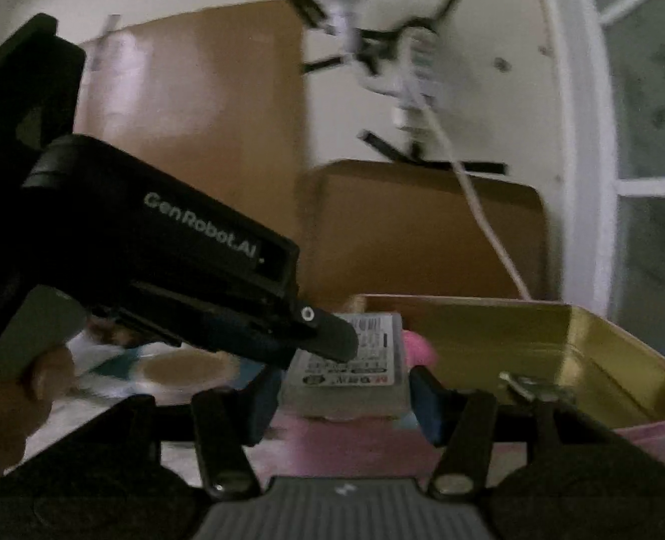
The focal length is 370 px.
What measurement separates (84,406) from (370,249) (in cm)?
38.8

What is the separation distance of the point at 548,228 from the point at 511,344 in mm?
192

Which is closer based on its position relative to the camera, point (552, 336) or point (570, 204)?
point (552, 336)

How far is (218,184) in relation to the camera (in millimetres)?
522

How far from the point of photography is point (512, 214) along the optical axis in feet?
1.52

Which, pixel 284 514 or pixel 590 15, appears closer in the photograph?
pixel 284 514

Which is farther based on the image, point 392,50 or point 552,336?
point 392,50

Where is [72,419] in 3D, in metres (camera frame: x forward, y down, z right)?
(0.246, 0.125, -0.225)

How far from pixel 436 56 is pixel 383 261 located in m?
0.32

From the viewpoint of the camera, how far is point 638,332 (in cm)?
35.8

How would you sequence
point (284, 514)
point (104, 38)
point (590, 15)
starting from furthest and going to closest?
point (104, 38)
point (590, 15)
point (284, 514)

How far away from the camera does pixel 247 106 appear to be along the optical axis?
0.50m

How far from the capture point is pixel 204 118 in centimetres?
50.9

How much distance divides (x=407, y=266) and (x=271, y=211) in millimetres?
205

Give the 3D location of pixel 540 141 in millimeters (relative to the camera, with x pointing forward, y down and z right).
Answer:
(483, -200, 315)

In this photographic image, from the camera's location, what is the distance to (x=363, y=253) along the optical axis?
49.7cm

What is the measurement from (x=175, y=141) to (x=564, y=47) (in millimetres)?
624

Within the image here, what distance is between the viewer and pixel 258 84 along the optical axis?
0.50 meters

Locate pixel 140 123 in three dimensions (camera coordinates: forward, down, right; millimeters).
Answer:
(518, -241, -312)

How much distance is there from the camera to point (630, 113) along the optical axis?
1.156 ft

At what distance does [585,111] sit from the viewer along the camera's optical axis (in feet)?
1.39

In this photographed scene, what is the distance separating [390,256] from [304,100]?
25.6 cm

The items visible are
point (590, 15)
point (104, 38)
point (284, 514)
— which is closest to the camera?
point (284, 514)
